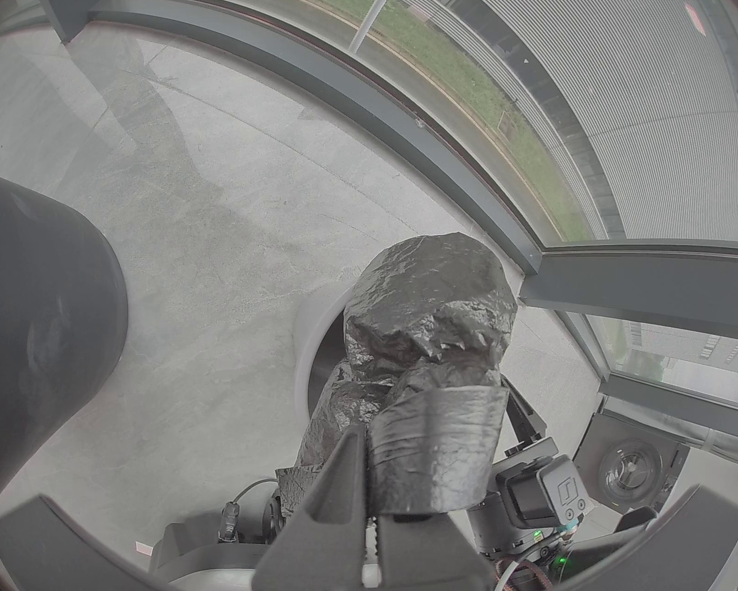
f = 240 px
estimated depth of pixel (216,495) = 34.8 cm
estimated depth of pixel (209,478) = 34.3 cm
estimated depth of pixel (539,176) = 44.9 cm
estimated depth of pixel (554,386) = 81.1 cm
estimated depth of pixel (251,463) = 37.7 cm
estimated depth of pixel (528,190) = 47.8 cm
